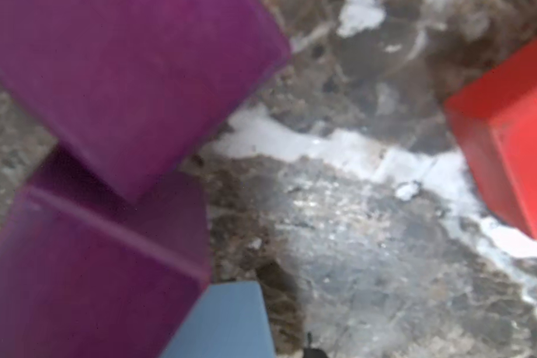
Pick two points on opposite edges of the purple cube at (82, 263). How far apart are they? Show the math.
Physical size ~ 2.8 cm
Opposite edges: (2, 227), (190, 312)
Apparent size = sqrt((190 - 2)**2 + (312 - 227)**2) = 206 px
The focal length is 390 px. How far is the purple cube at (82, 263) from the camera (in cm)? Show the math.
Depth = focal length * physical size / apparent size = 390 * 2.8 / 206 = 5.3 cm
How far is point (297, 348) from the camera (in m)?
0.102
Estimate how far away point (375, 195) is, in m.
0.088
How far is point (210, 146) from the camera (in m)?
0.081
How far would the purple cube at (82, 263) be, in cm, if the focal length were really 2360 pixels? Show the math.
Depth = focal length * physical size / apparent size = 2360 * 2.8 / 206 = 32.1 cm
